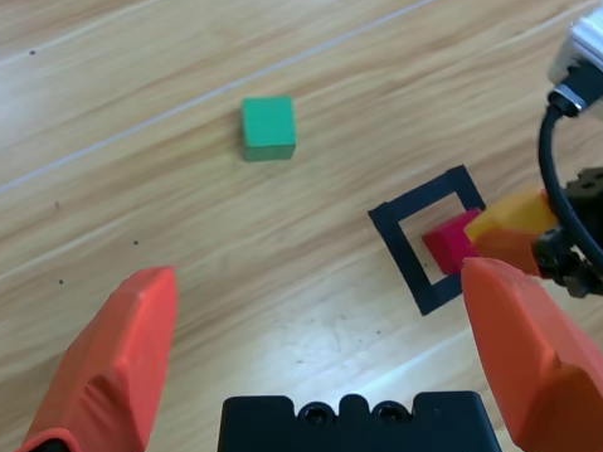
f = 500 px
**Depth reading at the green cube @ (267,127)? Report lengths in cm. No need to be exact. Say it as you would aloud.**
forty centimetres

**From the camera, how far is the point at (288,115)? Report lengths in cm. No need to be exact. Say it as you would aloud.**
forty centimetres

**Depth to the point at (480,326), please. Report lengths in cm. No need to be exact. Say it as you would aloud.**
twelve centimetres

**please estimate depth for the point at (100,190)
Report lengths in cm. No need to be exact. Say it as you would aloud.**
forty-one centimetres

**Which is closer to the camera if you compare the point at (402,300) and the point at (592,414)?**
the point at (592,414)

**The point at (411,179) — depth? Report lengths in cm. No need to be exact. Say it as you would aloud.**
forty-five centimetres

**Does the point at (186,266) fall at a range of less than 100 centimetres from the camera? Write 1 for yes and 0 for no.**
1

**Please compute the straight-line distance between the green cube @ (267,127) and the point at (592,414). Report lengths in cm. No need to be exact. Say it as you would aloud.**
thirty-four centimetres

